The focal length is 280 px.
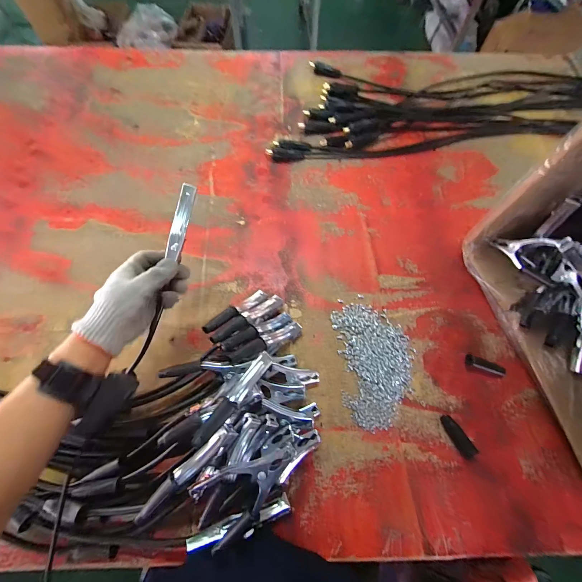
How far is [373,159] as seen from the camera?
2.287 ft

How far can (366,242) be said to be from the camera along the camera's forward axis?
60.2 centimetres

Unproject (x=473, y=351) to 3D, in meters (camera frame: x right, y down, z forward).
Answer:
(0.331, 0.110, 0.503)

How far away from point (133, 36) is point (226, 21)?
2.196 ft

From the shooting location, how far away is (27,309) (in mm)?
532

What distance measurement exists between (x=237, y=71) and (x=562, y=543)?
1.230 meters

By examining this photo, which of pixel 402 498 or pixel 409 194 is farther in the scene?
pixel 409 194

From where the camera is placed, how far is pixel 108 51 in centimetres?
84.5

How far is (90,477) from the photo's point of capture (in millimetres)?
385

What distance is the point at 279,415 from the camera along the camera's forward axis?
16.65 inches

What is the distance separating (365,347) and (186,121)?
72.9cm

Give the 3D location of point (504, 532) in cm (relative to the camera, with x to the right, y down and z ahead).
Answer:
(30.7, 34.7, 39.9)

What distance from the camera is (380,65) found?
2.842 ft

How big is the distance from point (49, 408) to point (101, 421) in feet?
0.168

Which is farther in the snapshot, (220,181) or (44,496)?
(220,181)

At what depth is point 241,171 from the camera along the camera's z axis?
0.670 meters

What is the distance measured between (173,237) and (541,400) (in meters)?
0.633

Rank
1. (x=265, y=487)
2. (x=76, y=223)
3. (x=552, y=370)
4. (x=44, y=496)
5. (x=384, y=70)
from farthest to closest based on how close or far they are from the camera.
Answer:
1. (x=384, y=70)
2. (x=76, y=223)
3. (x=552, y=370)
4. (x=44, y=496)
5. (x=265, y=487)

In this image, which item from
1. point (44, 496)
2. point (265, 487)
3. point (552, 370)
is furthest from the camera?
point (552, 370)

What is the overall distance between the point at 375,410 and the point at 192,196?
44.5cm

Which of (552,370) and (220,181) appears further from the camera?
(220,181)

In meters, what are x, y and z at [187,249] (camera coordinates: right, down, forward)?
(-0.215, -0.087, 0.575)

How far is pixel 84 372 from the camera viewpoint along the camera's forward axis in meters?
0.319
